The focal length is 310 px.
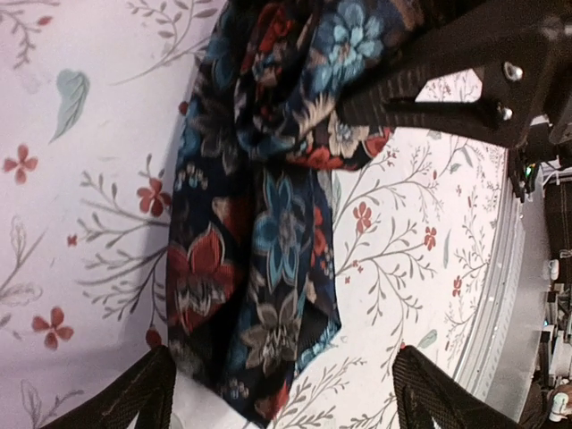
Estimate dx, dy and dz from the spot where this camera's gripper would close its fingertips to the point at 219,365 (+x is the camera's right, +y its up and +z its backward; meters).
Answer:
(-0.023, -0.003, -0.002)

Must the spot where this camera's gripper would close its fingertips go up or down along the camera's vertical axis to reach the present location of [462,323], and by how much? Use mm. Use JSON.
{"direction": "down", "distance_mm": 47}

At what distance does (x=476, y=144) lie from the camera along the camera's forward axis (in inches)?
10.81

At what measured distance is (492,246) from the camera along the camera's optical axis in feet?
0.901

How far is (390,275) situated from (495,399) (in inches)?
13.71

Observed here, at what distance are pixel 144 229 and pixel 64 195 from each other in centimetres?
3.0

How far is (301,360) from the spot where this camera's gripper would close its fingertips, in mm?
24

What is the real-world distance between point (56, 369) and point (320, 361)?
0.370 feet

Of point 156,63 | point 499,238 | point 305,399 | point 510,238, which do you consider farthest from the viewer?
point 510,238

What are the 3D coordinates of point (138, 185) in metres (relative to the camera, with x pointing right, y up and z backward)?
(-0.050, 0.009, -0.097)

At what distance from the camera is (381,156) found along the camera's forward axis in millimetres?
171

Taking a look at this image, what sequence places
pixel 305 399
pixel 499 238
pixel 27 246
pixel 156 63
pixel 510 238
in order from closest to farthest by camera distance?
pixel 27 246
pixel 156 63
pixel 305 399
pixel 499 238
pixel 510 238

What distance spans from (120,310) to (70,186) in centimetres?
4.5

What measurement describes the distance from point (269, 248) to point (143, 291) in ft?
0.151

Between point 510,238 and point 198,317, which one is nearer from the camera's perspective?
point 198,317

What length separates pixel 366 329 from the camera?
0.152 m

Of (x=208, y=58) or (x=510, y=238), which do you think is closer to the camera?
(x=208, y=58)

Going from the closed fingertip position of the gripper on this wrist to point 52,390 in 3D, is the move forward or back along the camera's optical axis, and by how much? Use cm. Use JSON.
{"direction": "back", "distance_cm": 2.3}

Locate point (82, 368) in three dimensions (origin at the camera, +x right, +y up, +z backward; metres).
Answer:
(-0.068, -0.054, -0.078)

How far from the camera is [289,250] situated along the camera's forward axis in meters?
0.104

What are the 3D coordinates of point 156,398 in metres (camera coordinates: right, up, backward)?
(-0.041, -0.061, -0.080)

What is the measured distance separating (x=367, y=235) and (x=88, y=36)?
0.160m

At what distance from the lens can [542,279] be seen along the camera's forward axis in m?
0.492

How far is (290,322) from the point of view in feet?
0.339

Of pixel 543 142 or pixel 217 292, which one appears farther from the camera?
pixel 543 142

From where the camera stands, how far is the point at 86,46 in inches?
3.41

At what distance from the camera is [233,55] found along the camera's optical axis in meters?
0.108
